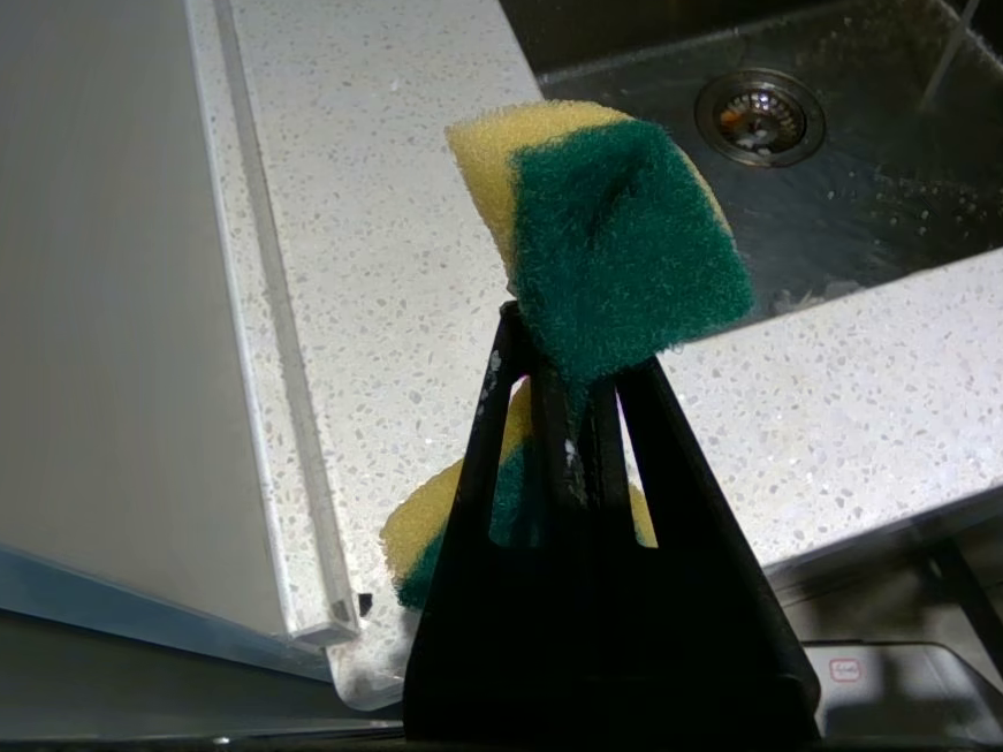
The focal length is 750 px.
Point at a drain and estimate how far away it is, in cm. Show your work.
Pixel: (757, 111)
Endpoints: (696, 118), (823, 118)
Span in the image = 823 − 696 = 127 px
Physical span ≈ 11.5 cm
Distance = focal length × physical span ÷ span in the image = 750 × 11.5 ÷ 127 = 67.9 cm
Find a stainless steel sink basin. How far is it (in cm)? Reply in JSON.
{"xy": [874, 185], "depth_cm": 64.0}
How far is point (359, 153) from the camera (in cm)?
39.2
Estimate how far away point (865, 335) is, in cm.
33.5
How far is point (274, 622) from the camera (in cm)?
23.7
